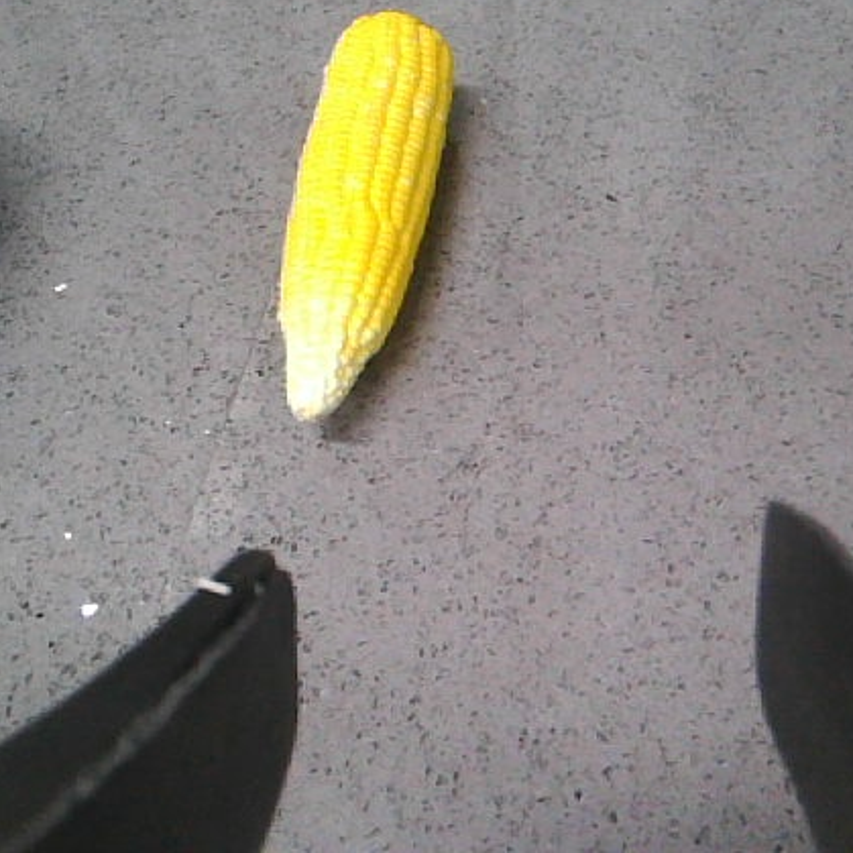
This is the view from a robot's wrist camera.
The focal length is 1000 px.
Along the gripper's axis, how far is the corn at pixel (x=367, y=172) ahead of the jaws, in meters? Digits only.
0.249
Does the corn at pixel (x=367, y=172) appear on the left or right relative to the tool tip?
left
